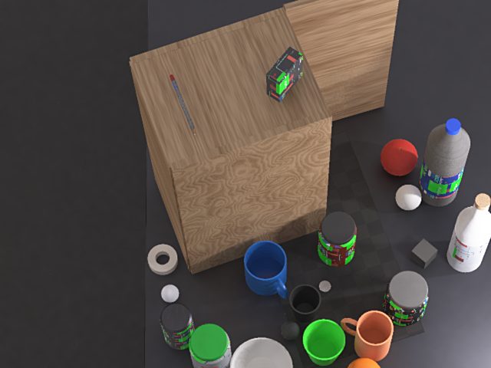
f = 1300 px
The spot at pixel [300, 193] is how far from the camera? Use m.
Close to 2.66m.
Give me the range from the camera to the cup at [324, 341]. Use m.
It's 2.77m away.
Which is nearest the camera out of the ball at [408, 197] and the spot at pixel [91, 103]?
The ball at [408, 197] is closest.
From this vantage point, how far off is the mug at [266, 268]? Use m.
The mug at [266, 268] sits about 2.84m away.
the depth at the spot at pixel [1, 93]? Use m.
Maybe 3.92m.
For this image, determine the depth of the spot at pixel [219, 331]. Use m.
About 2.66m from the camera.
